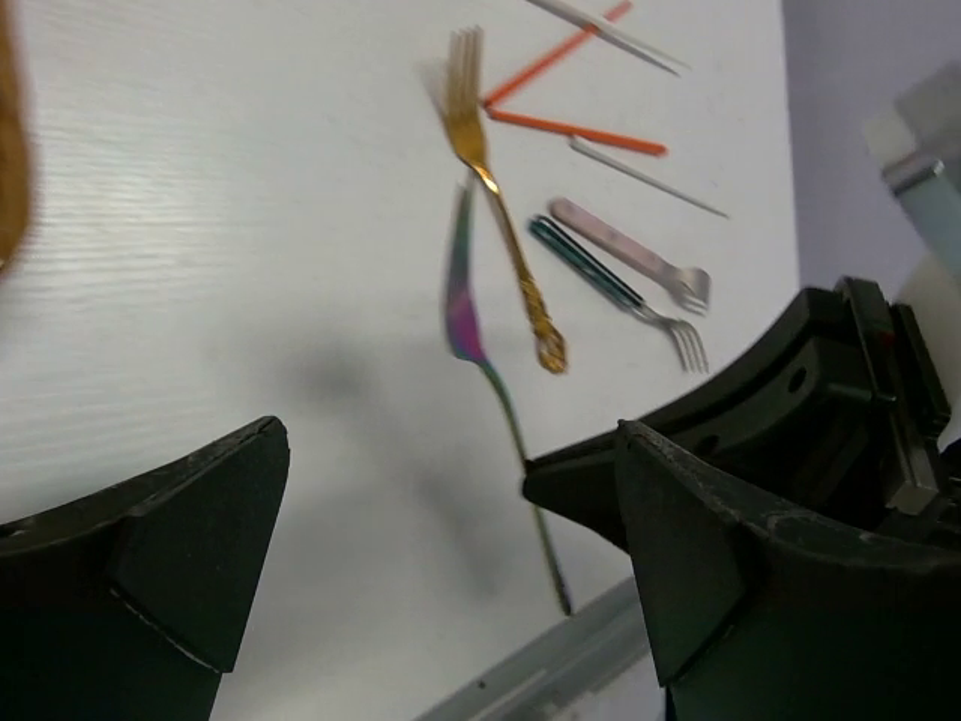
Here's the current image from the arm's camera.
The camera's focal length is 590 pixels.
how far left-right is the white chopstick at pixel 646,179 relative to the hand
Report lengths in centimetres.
13.8 cm right
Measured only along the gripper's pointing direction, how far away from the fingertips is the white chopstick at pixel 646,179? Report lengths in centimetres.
Around 31.3 cm
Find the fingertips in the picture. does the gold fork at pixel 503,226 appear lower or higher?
Higher
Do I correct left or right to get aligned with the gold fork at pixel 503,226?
Right
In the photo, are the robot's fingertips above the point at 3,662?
Yes
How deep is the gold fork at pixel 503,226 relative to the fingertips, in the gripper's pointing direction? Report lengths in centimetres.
Around 20.2 cm
